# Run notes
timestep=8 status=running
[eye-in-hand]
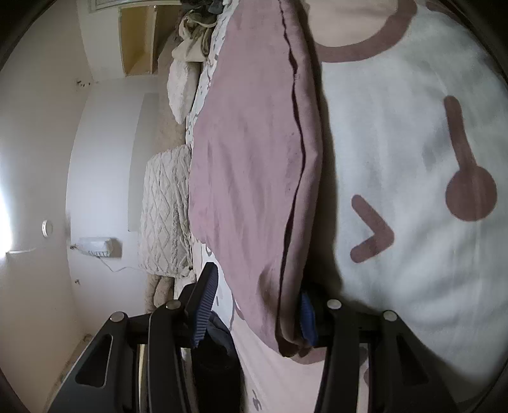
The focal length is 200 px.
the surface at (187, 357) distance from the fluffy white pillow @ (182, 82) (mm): 929
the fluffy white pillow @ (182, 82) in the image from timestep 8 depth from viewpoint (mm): 660
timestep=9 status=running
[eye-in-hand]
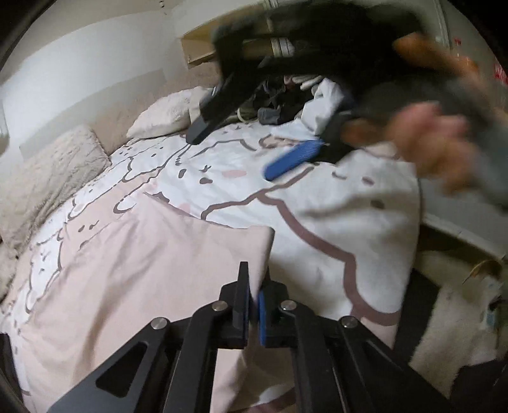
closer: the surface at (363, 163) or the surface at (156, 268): surface at (156, 268)
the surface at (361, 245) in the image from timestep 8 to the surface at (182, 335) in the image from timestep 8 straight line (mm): 79
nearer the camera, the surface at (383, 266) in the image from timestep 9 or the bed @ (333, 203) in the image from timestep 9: surface at (383, 266) in the image from timestep 9
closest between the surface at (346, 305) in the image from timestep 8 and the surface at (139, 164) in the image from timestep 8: surface at (346, 305) in the image from timestep 8
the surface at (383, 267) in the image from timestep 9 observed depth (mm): 148
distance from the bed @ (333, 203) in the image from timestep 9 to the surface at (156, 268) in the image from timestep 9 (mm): 229
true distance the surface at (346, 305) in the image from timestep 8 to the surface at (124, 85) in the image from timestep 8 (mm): 2000
